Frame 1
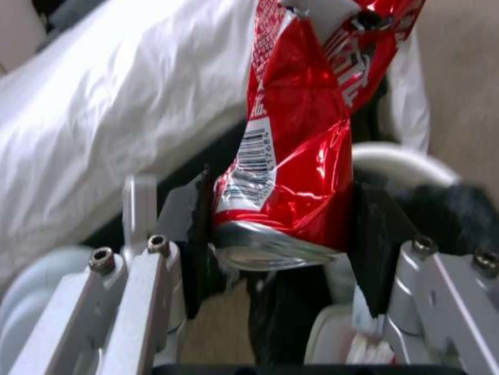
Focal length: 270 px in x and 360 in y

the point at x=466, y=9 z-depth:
38 inches
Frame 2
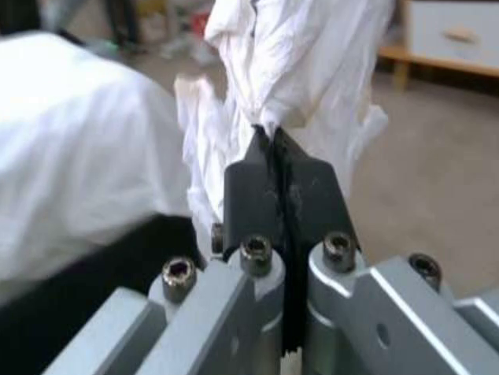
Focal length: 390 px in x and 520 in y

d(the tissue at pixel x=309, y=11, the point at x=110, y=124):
25 inches
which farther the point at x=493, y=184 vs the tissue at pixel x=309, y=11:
the point at x=493, y=184
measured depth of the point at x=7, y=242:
25 inches
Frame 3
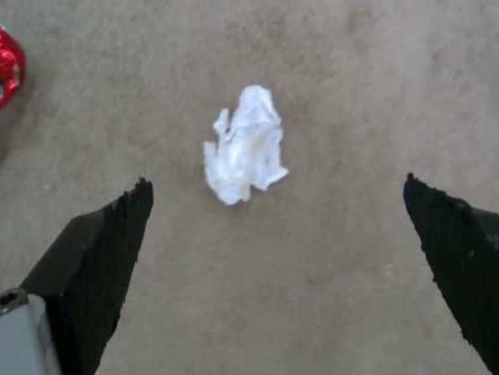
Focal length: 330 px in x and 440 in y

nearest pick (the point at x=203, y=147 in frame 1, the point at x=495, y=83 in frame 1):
the point at x=203, y=147 in frame 1
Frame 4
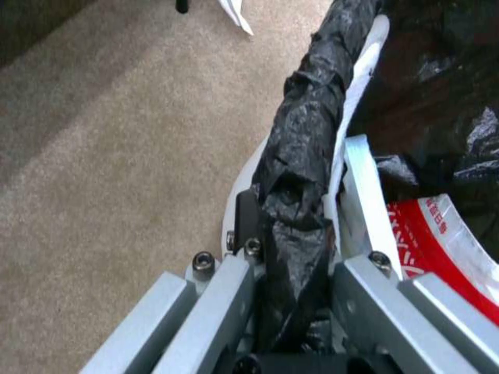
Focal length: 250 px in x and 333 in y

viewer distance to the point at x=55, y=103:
16 inches
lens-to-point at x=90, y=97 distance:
16 inches
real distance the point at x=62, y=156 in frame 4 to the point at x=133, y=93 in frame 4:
5 inches
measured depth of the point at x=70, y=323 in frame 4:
13 inches
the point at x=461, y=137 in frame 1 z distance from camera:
28 inches
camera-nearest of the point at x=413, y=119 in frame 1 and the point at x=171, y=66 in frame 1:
the point at x=171, y=66 in frame 1
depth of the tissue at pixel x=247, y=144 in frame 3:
14 inches
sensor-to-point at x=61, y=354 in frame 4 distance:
12 inches
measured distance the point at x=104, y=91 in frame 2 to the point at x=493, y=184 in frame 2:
44 inches
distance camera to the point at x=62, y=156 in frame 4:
15 inches
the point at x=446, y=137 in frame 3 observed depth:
17 inches
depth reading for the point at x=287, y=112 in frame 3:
16 inches
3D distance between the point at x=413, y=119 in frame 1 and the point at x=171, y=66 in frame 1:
23 inches
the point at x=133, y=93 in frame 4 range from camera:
17 inches
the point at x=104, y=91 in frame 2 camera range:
28 inches
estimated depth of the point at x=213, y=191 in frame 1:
5 inches
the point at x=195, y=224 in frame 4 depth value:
16 inches
